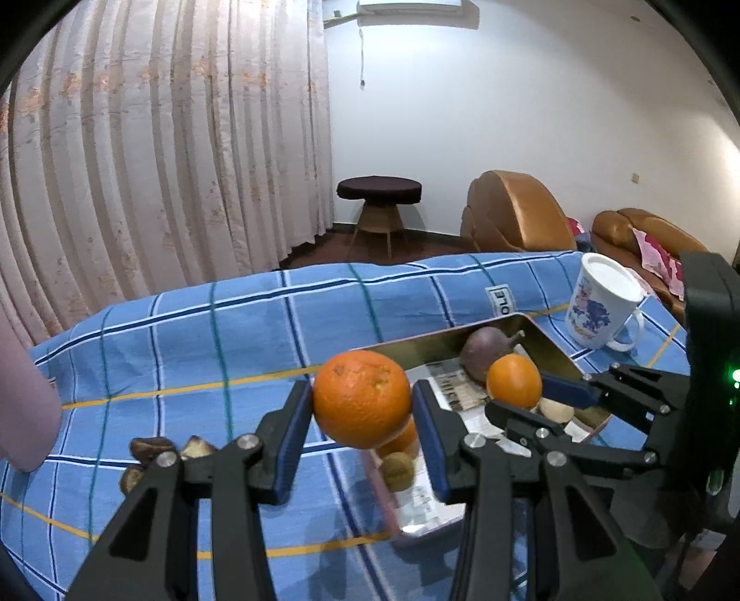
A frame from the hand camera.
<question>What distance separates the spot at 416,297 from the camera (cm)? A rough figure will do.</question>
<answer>I'd estimate 28 cm.</answer>
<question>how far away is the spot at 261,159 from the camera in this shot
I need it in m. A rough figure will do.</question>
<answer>Its depth is about 1.32 m.</answer>
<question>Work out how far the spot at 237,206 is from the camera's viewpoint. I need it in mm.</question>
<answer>I'd say 1206 mm.</answer>
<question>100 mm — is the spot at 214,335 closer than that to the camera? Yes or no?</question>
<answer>No</answer>
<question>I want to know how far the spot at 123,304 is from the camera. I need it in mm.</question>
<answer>About 253 mm from the camera.</answer>
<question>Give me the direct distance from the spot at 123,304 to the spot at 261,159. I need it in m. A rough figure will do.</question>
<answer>Looks like 1.40 m.</answer>
